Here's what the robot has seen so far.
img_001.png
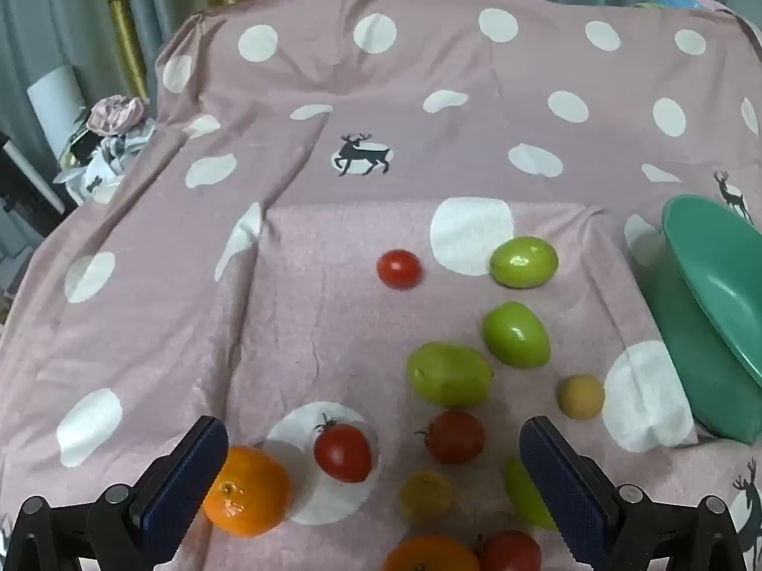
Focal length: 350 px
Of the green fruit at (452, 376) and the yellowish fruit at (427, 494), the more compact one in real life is the yellowish fruit.
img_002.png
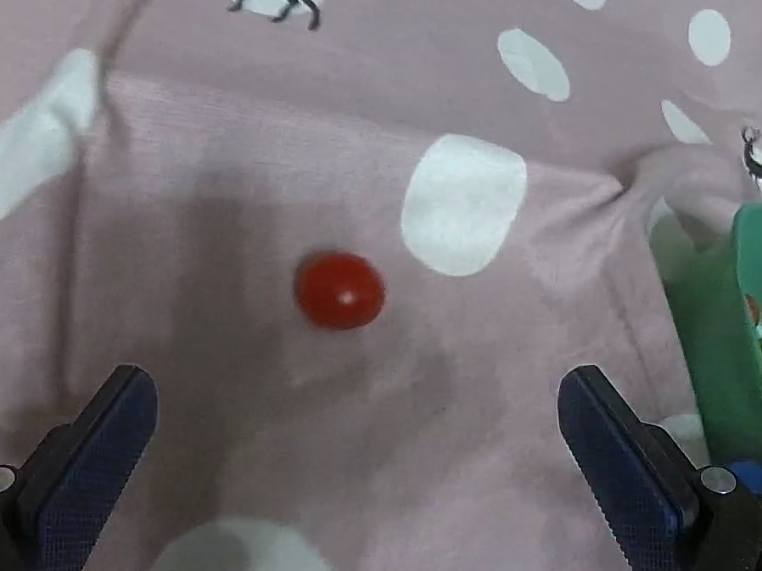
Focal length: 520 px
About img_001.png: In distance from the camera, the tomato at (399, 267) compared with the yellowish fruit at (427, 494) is farther.
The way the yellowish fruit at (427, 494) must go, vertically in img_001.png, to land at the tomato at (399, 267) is up.
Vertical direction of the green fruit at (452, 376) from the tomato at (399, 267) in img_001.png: down
